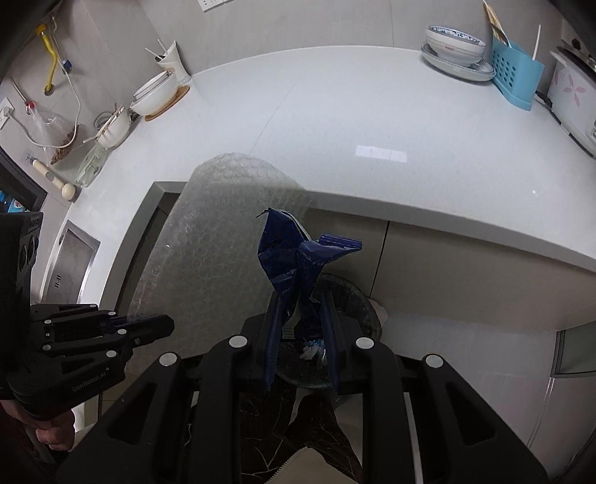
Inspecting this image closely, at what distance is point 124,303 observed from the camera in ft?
1.106

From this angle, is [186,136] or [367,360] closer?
[367,360]

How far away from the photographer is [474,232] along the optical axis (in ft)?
0.709

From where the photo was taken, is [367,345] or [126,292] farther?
[126,292]

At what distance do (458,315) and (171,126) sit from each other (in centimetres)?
108.0

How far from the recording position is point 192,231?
17.7 cm

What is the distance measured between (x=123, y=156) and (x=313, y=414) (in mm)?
942

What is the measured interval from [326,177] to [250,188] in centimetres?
9.6

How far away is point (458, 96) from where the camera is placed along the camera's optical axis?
291 millimetres

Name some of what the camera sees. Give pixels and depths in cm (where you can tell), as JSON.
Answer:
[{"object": "steel sink", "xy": [69, 261]}, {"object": "white L-shaped countertop", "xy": [354, 123], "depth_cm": 29.8}, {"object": "crumpled blue snack wrapper", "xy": [298, 261], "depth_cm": 11.6}, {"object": "light blue utensil holder", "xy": [516, 71]}, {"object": "trash bin", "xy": [358, 309], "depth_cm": 52.5}]

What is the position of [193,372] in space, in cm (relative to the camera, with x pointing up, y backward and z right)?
(-4.6, -6.5, -3.9)

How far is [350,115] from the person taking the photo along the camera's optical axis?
30.7 cm

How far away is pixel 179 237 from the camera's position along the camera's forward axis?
16.9 cm

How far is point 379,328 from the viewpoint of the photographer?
1.544ft

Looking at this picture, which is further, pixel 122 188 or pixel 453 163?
pixel 122 188

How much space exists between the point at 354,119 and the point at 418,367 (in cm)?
32.9

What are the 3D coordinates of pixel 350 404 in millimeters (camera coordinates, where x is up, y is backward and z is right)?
(-703, -799, 203)

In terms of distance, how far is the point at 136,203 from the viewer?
34.9 centimetres
